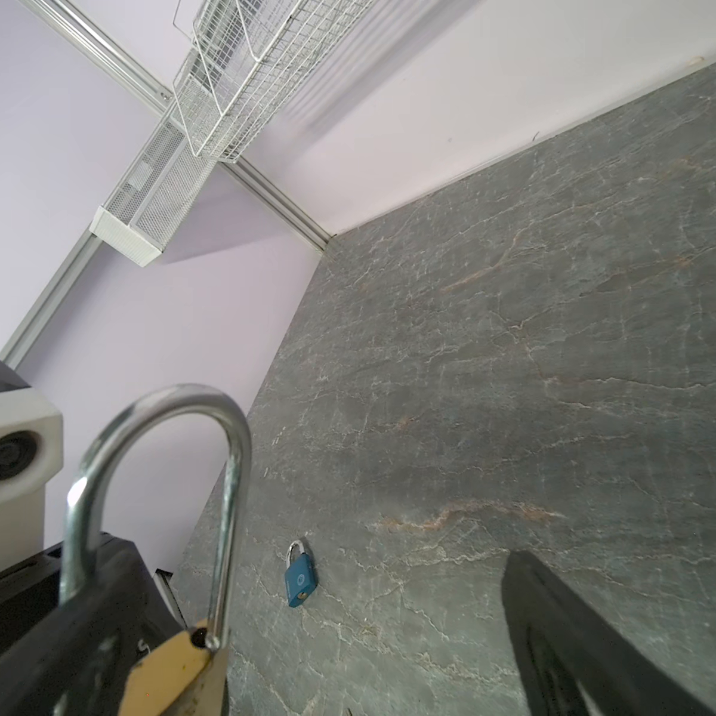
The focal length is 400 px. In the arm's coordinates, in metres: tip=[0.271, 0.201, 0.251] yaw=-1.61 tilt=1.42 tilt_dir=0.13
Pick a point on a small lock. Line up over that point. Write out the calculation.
Small lock: pixel (299, 580)
Going straight down, the gripper lands: below the picture
Offset right in the picture ≈ -0.284 m
Offset up in the picture ≈ 0.141 m
Picture right, in the arm's axes = (cos(yaw), sin(yaw)) = (cos(-1.61), sin(-1.61)) = (-0.039, -0.999)
Picture up, in the arm's axes = (-sin(yaw), cos(yaw)) = (0.999, -0.039)
Move = offset right × picture right + offset up × picture up = -0.284 × (-0.039, -0.999) + 0.141 × (0.999, -0.039) = (0.152, 0.278) m
Goal = tip + move = (0.271, 0.201) + (0.152, 0.278) = (0.423, 0.479) m
Distance to move = √(0.152² + 0.278²) = 0.317 m
Lined up to begin with (within 0.02 m)? 0.317 ≥ 0.02, so no
